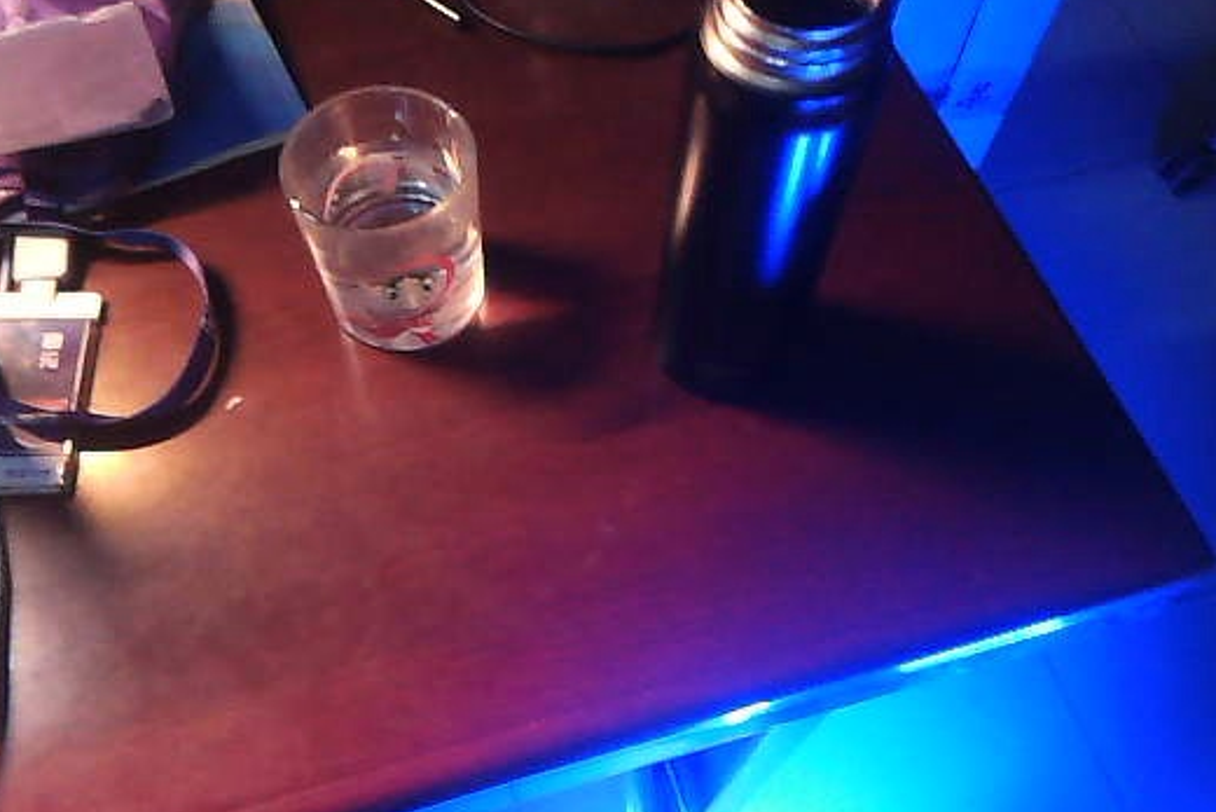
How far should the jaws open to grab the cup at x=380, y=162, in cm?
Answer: 7.4 cm.
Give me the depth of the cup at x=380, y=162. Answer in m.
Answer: 0.453 m.
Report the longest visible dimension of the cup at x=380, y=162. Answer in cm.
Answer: 11.6 cm.
